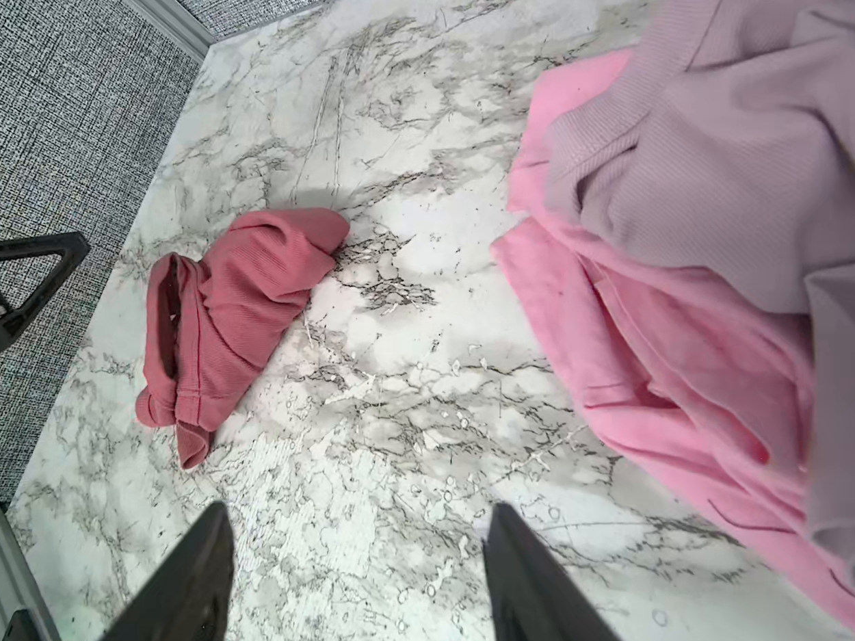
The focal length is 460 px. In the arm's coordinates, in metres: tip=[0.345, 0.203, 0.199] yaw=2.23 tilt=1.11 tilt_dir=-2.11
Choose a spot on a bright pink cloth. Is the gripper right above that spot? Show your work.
Bright pink cloth: pixel (683, 371)
Going straight down, the gripper lands at: (582, 541)
Gap right in the picture ≈ 0.063 m
Gap up in the picture ≈ 0.055 m
Picture right, in the arm's axes = (cos(yaw), sin(yaw)) = (cos(2.23), sin(2.23)) = (-0.612, 0.790)
Picture up, in the arm's axes = (-sin(yaw), cos(yaw)) = (-0.790, -0.612)
Move = gap right * picture right + gap up * picture up = 0.063 * (-0.612, 0.790) + 0.055 * (-0.790, -0.612) = (-0.082, 0.016) m
Target = tip + move = (0.345, 0.203) + (-0.082, 0.016) = (0.263, 0.219) m
Length of the move = sqrt((-0.082)^2 + 0.016^2) = 0.084 m
Lined up (within 0.02 m)? 0.084 >= 0.02, so no
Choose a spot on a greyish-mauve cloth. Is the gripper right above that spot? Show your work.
Greyish-mauve cloth: pixel (806, 143)
Going straight down, the gripper lands at: (582, 541)
Gap right in the picture ≈ 0.118 m
Gap up in the picture ≈ 0.106 m
Picture right, in the arm's axes = (cos(yaw), sin(yaw)) = (cos(2.23), sin(2.23)) = (-0.612, 0.790)
Picture up, in the arm's axes = (-sin(yaw), cos(yaw)) = (-0.790, -0.612)
Move = gap right * picture right + gap up * picture up = 0.118 * (-0.612, 0.790) + 0.106 * (-0.790, -0.612) = (-0.156, 0.028) m
Target = tip + move = (0.345, 0.203) + (-0.156, 0.028) = (0.189, 0.231) m
Length of the move = sqrt((-0.156)^2 + 0.028^2) = 0.158 m
Lined up (within 0.02 m)? 0.158 >= 0.02, so no
